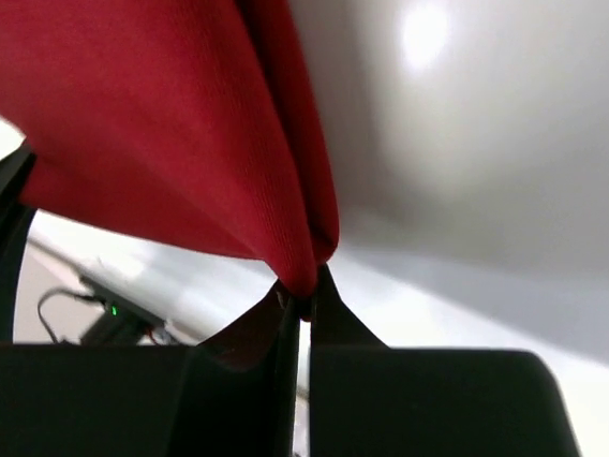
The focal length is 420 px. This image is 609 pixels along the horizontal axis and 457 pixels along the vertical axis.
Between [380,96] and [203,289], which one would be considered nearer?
[380,96]

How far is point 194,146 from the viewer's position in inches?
4.97

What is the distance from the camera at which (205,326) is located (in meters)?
0.398

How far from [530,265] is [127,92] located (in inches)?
5.11

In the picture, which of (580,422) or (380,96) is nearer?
(380,96)

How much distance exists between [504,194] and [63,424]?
90mm

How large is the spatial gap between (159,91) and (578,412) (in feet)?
0.579

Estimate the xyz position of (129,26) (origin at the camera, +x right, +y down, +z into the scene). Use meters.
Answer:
(-0.046, -0.054, 0.111)

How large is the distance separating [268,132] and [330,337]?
0.055 metres

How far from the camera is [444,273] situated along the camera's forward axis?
0.127 m

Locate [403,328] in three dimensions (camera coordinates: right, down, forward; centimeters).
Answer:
(4.1, 4.1, 17.1)

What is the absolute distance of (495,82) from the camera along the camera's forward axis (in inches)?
2.94

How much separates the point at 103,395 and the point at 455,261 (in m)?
0.106

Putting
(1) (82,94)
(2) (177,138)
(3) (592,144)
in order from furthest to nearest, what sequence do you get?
(1) (82,94) > (2) (177,138) > (3) (592,144)

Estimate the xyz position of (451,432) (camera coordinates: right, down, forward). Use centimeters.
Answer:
(1.0, 1.5, 3.0)

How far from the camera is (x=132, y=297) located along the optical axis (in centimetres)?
50.6

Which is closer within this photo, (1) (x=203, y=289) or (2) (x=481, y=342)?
(2) (x=481, y=342)

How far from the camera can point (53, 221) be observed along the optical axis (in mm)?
433

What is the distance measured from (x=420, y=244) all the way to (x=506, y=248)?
0.025 m

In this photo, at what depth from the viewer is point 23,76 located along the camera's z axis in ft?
0.560

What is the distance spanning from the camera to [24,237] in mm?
220

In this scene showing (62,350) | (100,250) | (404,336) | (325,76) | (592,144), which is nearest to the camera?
(62,350)

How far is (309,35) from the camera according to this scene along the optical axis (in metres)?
0.091
